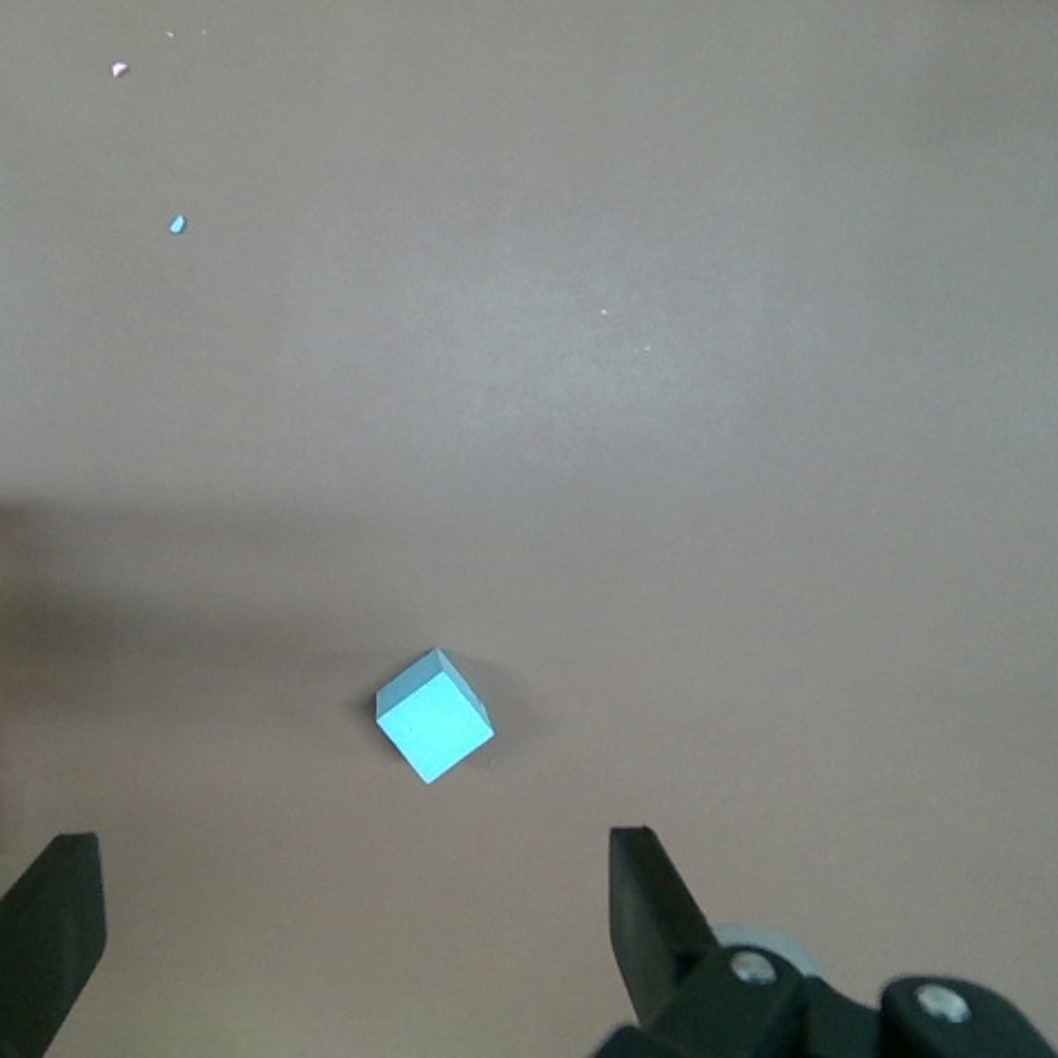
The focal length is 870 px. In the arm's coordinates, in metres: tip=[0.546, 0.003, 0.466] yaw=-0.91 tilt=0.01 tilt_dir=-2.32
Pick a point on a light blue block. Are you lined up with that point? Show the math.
Light blue block: pixel (433, 713)
Where the gripper would land: (392, 528)
Offset right in the image ≈ 0.027 m
Offset up in the image ≈ -0.120 m
Image right, in the arm's axes = (cos(yaw), sin(yaw)) = (cos(-0.91), sin(-0.91)) = (0.614, -0.790)
Image up, in the arm's axes = (-sin(yaw), cos(yaw)) = (0.790, 0.614)
Move = offset right × image right + offset up × image up = 0.027 × (0.614, -0.790) + (-0.120) × (0.790, 0.614) = (-0.078, -0.095) m
Goal = tip + move = (0.546, 0.003) + (-0.078, -0.095) = (0.468, -0.092) m
Length of the move = √((-0.078)² + (-0.095)²) = 0.123 m
Lined up (within 0.02 m)? 0.123 ≥ 0.02, so no
